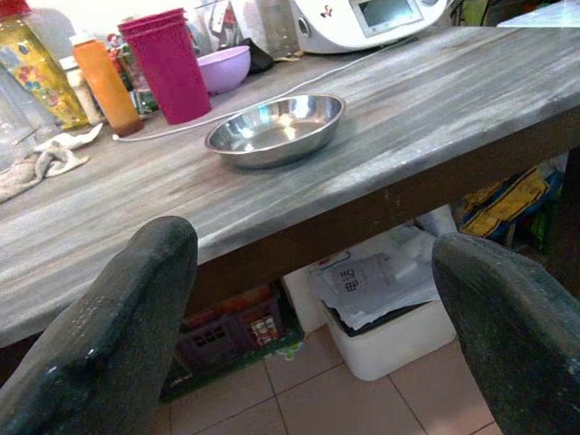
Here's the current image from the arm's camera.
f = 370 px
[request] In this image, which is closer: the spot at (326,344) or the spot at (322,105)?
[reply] spot at (322,105)
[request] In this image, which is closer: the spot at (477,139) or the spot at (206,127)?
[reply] spot at (477,139)
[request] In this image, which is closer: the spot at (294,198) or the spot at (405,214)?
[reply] spot at (294,198)
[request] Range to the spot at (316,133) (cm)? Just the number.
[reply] 35.1
